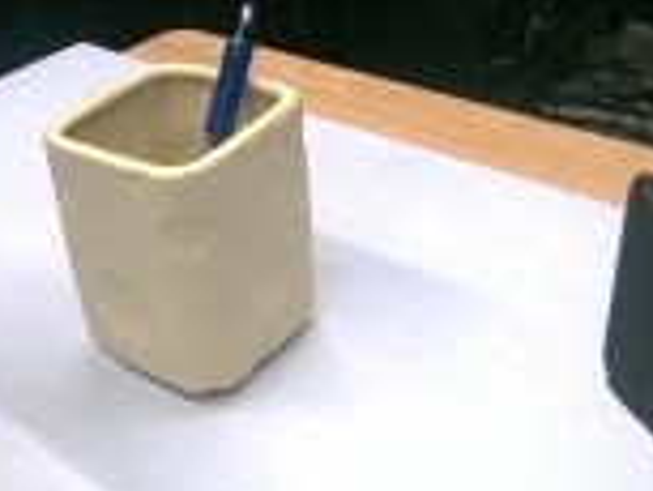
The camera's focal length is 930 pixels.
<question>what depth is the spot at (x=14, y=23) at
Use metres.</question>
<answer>1.281 metres</answer>
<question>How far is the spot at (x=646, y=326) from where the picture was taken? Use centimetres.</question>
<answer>9.8 centimetres</answer>
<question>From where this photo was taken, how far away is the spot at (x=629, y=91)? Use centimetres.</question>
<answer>205.9 centimetres</answer>
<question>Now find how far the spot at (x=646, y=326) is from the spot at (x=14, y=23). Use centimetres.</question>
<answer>132.0 centimetres</answer>
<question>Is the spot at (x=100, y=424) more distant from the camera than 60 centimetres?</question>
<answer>no</answer>
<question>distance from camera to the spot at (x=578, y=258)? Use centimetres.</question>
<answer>45.0 centimetres</answer>
